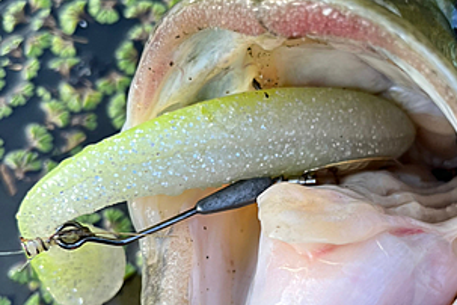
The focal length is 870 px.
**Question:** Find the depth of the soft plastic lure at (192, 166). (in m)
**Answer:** 0.144 m

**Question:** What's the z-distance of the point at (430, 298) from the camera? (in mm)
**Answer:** 154 mm

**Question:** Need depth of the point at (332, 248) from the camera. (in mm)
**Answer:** 151 mm

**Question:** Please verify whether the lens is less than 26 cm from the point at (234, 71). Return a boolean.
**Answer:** True

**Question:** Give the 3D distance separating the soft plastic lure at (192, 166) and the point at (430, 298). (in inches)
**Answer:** 1.9 in

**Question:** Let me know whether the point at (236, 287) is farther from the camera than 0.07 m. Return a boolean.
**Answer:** True

